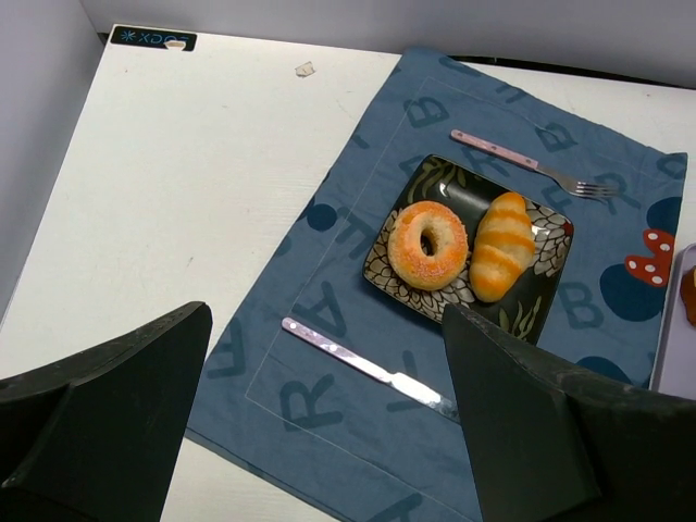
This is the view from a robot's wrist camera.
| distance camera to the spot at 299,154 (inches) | 20.5 |
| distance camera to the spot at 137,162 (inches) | 19.6 |
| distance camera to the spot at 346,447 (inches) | 15.4 |
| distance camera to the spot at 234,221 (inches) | 18.8 |
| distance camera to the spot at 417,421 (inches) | 16.0 |
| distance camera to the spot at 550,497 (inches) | 2.9 |
